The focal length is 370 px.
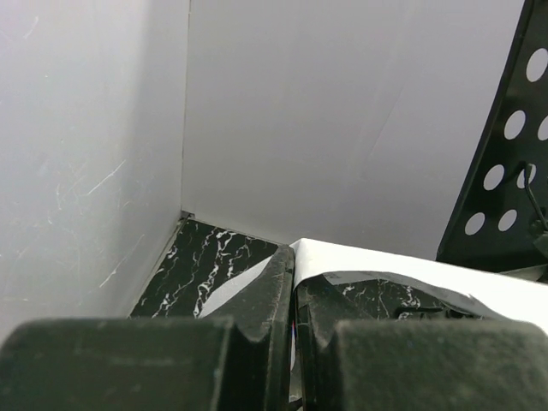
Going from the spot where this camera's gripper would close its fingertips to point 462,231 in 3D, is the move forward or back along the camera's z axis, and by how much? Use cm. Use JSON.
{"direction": "forward", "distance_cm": 15.5}

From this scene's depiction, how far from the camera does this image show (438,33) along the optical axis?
2.091ft

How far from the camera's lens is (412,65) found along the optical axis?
67.7cm

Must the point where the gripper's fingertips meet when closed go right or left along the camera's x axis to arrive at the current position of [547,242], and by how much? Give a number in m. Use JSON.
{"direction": "right", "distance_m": 0.218}

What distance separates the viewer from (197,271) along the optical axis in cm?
84.9

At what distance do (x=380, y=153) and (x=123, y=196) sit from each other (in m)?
0.514

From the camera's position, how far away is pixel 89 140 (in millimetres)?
481

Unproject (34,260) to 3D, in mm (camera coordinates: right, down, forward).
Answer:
(-268, 62, 432)

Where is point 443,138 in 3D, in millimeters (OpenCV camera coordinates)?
(352, -139, 742)

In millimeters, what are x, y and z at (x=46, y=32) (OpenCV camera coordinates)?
(-212, -162, 360)

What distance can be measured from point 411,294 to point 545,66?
2.446ft

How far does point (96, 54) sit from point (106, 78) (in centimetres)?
4.1

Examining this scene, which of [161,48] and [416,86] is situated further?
[416,86]

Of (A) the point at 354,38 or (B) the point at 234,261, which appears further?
(B) the point at 234,261

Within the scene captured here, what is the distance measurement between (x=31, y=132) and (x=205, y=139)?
49.1cm

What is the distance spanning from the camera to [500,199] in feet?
0.990

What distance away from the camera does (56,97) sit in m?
0.401

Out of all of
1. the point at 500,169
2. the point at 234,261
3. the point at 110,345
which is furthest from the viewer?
the point at 234,261

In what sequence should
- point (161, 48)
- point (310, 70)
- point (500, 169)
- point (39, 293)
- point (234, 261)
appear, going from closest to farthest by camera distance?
1. point (500, 169)
2. point (39, 293)
3. point (161, 48)
4. point (310, 70)
5. point (234, 261)

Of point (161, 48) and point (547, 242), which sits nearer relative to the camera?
point (547, 242)

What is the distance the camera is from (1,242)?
14.69 inches

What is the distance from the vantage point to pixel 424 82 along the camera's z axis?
0.689 metres

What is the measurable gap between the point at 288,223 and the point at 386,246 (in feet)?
0.845

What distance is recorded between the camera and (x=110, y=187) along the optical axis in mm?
568

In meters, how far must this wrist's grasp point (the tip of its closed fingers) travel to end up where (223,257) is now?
0.761

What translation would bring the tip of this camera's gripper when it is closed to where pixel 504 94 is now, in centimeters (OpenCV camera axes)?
(15.9, -9.9, 10.6)

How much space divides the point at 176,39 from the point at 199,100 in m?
0.144
